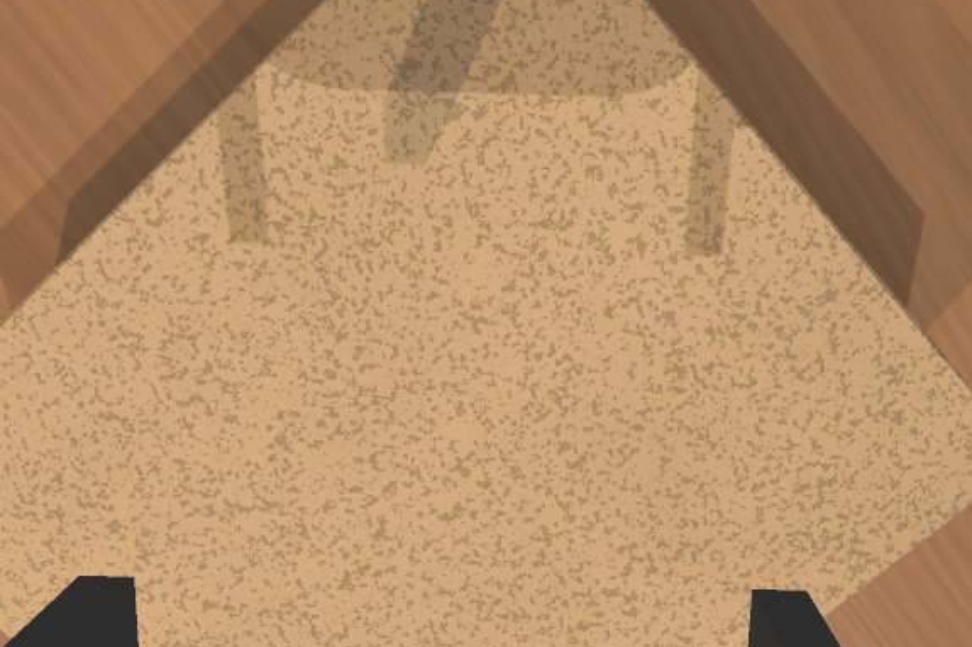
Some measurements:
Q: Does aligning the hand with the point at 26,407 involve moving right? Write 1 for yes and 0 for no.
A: 0
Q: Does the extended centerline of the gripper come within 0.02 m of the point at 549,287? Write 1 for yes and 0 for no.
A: 0
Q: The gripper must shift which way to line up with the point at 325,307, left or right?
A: It's left for the point at 325,307.
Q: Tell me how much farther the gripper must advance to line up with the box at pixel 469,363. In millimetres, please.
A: 64 mm forward.
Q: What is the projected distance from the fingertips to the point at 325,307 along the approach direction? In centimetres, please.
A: About 6.4 cm along the axis.
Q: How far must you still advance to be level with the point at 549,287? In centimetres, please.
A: 6.4 cm along the approach axis.
